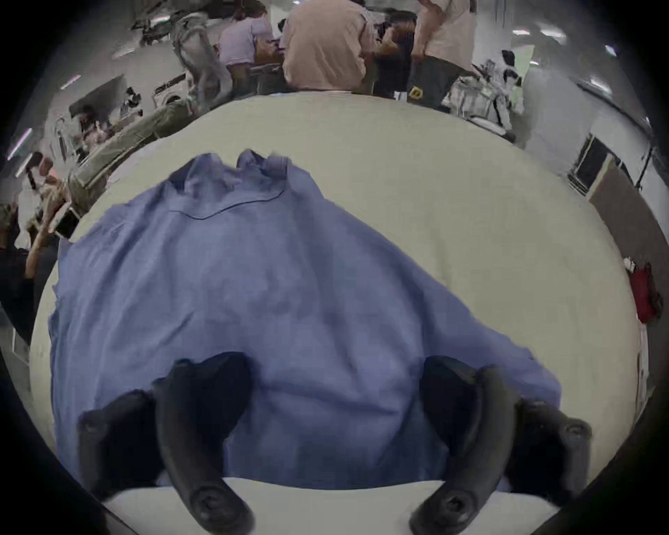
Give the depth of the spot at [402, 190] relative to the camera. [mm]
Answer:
167
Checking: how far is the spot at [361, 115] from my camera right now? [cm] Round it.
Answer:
32
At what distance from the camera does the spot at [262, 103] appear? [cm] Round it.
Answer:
44
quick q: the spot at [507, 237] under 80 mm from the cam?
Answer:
no
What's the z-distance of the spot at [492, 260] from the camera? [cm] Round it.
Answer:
13
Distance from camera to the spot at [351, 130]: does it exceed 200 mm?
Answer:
yes
